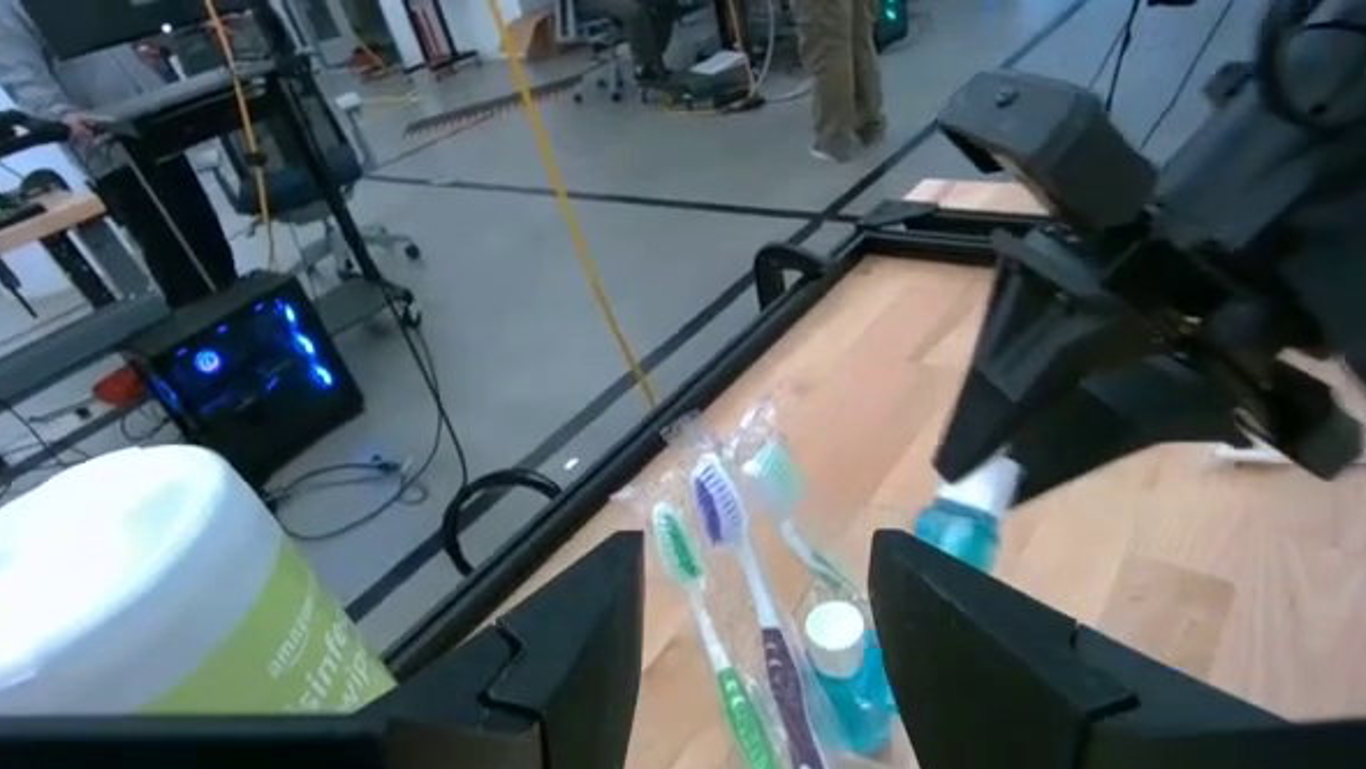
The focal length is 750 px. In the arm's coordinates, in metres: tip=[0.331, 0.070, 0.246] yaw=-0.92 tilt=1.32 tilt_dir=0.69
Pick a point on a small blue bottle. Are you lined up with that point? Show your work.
Small blue bottle: at (952, 524)
Going straight down, the gripper lands: below the picture
Offset right in the picture ~ 0.060 m
Offset up in the picture ~ 0.100 m
Picture right, in the arm's axes = (cos(yaw), sin(yaw)) = (cos(-0.92), sin(-0.92)) = (0.606, -0.796)
Picture up, in the arm's axes = (-sin(yaw), cos(yaw)) = (0.796, 0.606)
Move = offset right * picture right + offset up * picture up = 0.060 * (0.606, -0.796) + 0.100 * (0.796, 0.606) = (0.116, 0.013) m
Goal = tip + move = (0.331, 0.070) + (0.116, 0.013) = (0.447, 0.083) m
Distance to move = sqrt(0.116**2 + 0.013**2) = 0.117 m
Lined up (within 0.02 m)? 0.117 >= 0.02, so no
